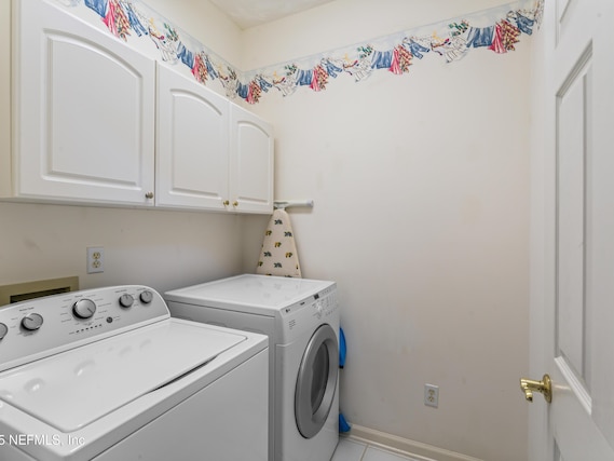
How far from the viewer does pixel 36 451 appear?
2.06 ft

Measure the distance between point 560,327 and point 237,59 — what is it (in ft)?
8.13

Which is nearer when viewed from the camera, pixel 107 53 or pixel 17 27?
pixel 17 27

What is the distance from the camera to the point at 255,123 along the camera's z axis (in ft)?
6.59

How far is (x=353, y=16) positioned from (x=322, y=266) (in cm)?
162

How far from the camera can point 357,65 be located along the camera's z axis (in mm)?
1995

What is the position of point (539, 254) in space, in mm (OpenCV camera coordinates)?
(1036, 106, 1396)

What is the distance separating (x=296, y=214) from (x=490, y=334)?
1.36m

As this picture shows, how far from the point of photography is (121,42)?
1.20 metres

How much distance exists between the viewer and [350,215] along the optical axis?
203cm

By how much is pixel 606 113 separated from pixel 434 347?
1.61m

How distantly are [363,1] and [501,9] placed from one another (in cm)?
79

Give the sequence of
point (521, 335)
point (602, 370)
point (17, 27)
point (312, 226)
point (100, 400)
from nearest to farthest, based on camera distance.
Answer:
1. point (602, 370)
2. point (100, 400)
3. point (17, 27)
4. point (521, 335)
5. point (312, 226)

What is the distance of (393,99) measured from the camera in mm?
1906

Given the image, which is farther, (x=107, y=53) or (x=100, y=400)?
(x=107, y=53)

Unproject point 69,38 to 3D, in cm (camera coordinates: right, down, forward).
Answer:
(-78, -63, 105)

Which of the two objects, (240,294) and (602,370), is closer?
(602,370)

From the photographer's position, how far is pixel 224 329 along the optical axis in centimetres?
128

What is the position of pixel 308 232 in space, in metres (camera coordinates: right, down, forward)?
(0.01, 0.02, 2.16)

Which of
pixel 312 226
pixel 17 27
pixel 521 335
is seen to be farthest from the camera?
pixel 312 226

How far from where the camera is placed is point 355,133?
6.60 feet

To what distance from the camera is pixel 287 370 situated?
1.33 metres

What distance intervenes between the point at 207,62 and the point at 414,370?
7.63ft
